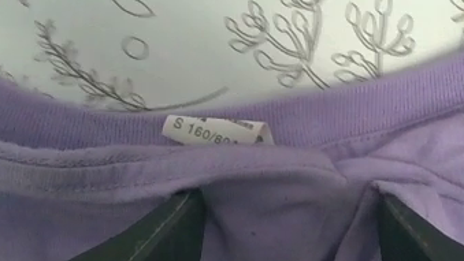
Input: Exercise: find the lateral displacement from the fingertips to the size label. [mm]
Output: Left: 19 millimetres.
